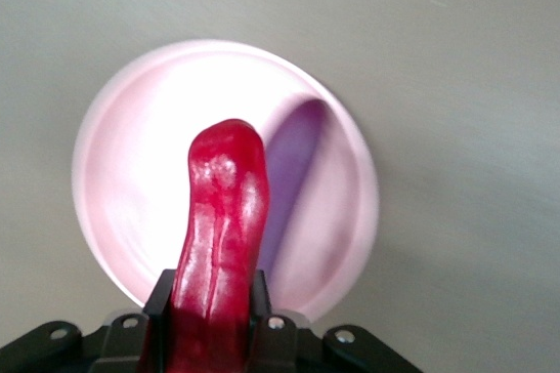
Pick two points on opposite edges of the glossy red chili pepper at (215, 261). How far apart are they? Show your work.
True span: about 2.4 cm
Edges: (181, 257), (255, 266)
Apparent span = sqrt((255 - 181)^2 + (266 - 257)^2) = 75 px
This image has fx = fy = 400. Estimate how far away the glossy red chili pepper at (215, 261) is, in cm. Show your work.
Depth = focal length * true span / apparent span = 400 * 2.4 / 75 = 12.8 cm
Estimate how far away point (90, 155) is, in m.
0.28
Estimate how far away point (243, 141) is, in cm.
12.8
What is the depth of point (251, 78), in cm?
25.4
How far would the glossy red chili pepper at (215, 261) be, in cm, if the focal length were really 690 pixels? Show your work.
Depth = focal length * true span / apparent span = 690 * 2.4 / 75 = 22.1 cm
